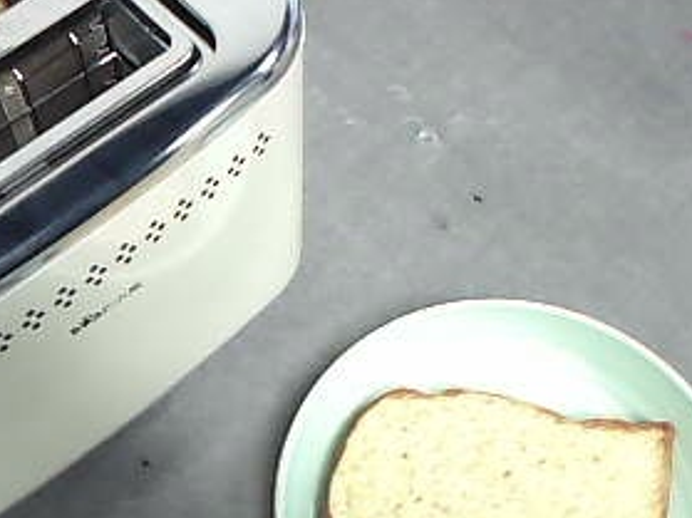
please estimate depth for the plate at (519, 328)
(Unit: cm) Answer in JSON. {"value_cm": 53.5}
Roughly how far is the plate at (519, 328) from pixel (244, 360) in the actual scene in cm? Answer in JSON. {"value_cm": 13.1}
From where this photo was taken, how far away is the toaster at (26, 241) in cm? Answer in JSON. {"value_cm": 35.3}
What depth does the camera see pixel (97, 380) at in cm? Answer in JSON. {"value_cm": 44.3}
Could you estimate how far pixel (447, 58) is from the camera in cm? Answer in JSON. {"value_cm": 63.5}
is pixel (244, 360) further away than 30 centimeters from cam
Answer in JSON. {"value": true}
